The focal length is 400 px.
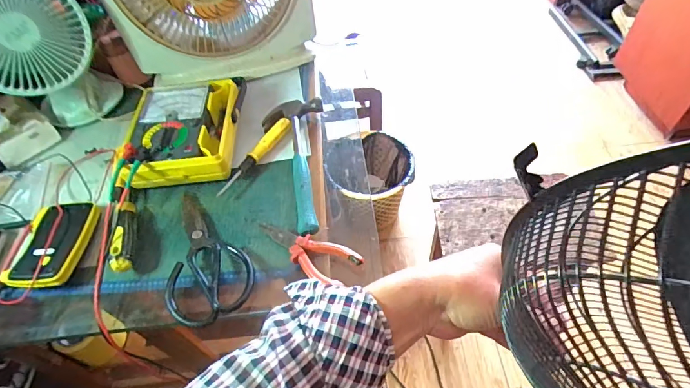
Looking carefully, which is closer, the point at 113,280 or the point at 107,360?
the point at 113,280

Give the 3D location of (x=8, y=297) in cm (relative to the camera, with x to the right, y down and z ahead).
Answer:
(-34.5, 10.6, 40.7)

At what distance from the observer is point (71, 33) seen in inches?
18.97

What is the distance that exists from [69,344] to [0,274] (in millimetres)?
349

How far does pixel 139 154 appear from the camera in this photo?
470mm

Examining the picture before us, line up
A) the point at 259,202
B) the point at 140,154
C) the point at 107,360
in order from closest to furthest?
the point at 140,154, the point at 259,202, the point at 107,360

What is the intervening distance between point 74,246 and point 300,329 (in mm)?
284

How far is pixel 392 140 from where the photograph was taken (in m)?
1.073

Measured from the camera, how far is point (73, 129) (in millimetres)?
534

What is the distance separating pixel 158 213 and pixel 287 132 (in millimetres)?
201

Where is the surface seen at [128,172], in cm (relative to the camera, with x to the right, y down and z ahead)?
(-25.4, -2.5, 46.5)

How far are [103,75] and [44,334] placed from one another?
344 millimetres

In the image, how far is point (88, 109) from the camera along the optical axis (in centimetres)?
53.2

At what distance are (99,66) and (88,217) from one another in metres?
0.236

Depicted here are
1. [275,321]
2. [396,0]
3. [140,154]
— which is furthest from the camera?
[396,0]

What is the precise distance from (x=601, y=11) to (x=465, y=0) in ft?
1.665

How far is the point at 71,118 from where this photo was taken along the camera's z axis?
20.76 inches

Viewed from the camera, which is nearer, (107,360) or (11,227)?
(11,227)

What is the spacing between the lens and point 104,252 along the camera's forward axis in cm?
42.3

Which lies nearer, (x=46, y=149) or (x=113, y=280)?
(x=113, y=280)

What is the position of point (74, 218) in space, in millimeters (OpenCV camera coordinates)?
(-299, 27, 439)

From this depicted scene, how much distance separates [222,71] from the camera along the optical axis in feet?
2.014

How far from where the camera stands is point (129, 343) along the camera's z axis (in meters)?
0.776
